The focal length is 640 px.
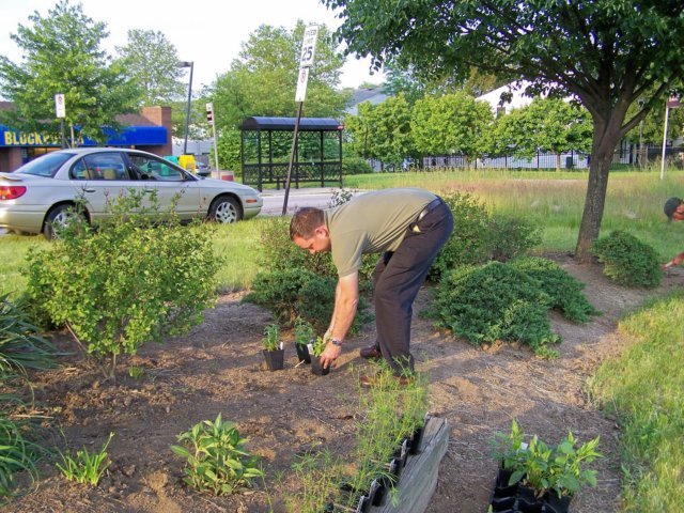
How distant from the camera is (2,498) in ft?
8.13

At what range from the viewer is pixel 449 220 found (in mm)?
4281

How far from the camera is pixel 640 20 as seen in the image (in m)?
6.41

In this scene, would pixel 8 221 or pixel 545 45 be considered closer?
pixel 545 45

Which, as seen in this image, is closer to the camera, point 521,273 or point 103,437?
point 103,437

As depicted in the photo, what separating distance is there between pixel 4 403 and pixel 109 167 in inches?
321

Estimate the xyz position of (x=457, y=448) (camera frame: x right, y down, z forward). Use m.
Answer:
(0.66, 1.09, 3.65)

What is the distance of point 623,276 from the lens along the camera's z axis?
7.87 m

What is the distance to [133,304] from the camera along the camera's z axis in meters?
3.52

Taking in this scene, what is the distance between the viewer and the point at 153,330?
11.8 feet

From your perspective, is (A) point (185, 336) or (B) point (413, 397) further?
(A) point (185, 336)

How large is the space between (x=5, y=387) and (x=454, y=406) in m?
2.64

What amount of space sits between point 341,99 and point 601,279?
37.3 meters

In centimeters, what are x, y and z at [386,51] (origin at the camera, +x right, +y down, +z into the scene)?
(57, -265, 832)

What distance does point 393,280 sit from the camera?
415 centimetres

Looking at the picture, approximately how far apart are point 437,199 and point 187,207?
8.53 m

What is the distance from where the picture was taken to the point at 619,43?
7801 millimetres

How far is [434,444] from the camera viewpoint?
3246 mm

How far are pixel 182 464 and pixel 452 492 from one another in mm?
1392

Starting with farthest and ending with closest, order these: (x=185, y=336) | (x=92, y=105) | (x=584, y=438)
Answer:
(x=92, y=105) > (x=185, y=336) > (x=584, y=438)

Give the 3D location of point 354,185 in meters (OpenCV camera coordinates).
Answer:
(0.50, -2.87, 25.92)

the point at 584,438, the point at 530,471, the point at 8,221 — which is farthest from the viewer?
the point at 8,221

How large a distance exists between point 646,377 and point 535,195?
10098mm
